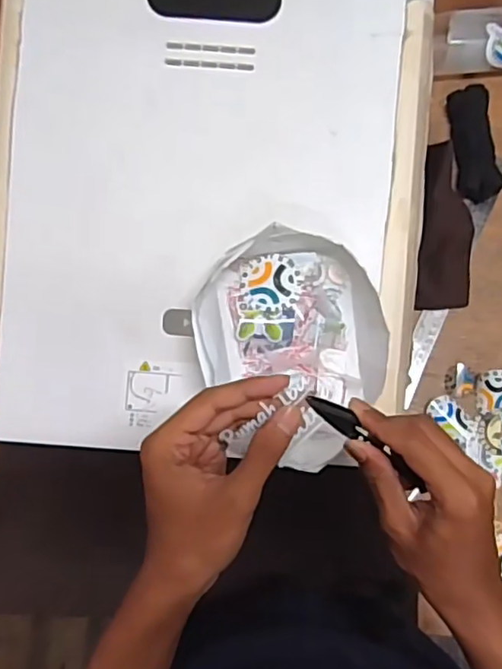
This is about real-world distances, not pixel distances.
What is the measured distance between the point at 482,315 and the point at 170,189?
1.268ft

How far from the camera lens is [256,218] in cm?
58.1

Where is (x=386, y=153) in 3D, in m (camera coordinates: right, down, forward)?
(0.126, -0.164, 0.572)

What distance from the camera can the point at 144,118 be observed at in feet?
1.960

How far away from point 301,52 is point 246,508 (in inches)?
17.18

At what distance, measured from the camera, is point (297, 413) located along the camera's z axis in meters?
0.368

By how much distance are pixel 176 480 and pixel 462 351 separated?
0.472 m

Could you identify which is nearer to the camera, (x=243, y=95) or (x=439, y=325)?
(x=243, y=95)

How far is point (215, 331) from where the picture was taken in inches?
20.78

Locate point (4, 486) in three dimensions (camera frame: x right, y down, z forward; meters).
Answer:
(-0.268, 0.168, 0.660)

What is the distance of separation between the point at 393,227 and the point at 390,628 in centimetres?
36.8

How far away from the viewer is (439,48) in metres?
0.734

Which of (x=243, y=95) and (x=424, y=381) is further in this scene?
(x=424, y=381)

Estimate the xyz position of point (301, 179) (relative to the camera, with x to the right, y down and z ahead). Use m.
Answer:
(0.048, -0.142, 0.582)

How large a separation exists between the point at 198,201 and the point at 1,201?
183mm

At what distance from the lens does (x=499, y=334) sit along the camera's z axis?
706 millimetres

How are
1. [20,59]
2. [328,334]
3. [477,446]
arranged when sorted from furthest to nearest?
[477,446] > [20,59] > [328,334]

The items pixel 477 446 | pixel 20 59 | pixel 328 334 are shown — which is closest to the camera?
pixel 328 334

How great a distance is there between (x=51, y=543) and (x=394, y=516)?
1.509ft

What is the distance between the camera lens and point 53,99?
598 mm

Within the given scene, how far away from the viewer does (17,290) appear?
58.1 cm

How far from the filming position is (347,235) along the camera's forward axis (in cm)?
57.0

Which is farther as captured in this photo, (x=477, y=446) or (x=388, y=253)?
(x=477, y=446)
